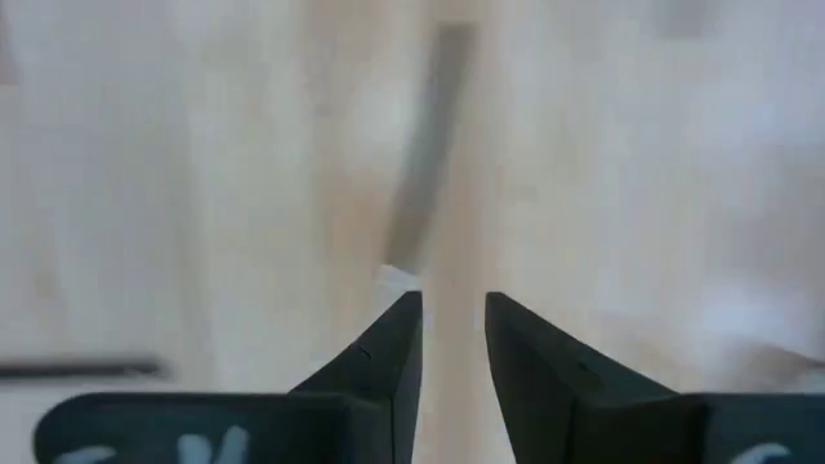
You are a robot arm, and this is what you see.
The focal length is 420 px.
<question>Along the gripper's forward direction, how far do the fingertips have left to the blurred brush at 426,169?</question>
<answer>8.2 centimeters ahead.</answer>
